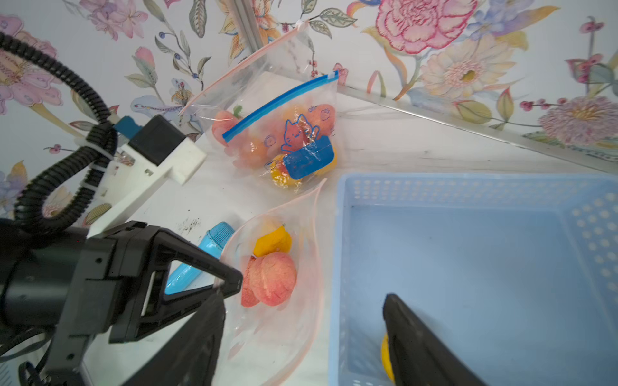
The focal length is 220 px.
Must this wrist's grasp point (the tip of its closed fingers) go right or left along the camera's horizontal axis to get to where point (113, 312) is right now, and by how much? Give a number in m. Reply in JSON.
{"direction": "left", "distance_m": 0.112}

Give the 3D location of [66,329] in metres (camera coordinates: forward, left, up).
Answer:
(0.118, 0.129, -0.074)

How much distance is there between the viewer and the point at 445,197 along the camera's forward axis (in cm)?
34.0

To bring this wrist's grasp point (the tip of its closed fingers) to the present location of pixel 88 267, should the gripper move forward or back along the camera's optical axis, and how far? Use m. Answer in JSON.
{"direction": "forward", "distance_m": 0.031}

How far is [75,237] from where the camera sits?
14.1cm

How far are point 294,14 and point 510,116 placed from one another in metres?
0.497

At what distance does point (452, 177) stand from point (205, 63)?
624 mm

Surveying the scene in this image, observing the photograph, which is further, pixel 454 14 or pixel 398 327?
pixel 454 14

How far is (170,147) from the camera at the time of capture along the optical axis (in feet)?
0.549

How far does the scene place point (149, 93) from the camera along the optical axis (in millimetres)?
511

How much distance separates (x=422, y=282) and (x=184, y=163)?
0.340 m

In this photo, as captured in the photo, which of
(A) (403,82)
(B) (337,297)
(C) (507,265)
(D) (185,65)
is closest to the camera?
(B) (337,297)

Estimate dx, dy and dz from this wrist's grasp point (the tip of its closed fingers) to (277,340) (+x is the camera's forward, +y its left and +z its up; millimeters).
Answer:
(226, 37, -165)

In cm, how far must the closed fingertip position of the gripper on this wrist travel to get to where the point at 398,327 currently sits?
3.9

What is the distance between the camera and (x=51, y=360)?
0.115 m

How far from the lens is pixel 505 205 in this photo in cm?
33.1

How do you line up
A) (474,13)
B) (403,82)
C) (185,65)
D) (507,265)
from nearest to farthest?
(507,265) → (474,13) → (403,82) → (185,65)

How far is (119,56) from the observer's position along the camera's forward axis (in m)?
0.442

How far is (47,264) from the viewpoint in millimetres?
126

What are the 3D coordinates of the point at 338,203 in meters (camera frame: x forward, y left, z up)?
(0.317, -0.053, -0.025)

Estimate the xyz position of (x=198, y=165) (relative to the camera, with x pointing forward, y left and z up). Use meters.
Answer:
(0.176, 0.084, 0.015)

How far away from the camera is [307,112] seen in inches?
15.01

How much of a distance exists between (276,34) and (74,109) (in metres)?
0.478

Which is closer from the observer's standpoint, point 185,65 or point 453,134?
point 453,134

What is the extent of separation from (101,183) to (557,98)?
61.0cm

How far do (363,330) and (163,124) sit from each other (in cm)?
33.3

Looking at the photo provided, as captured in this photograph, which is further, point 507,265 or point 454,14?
point 454,14
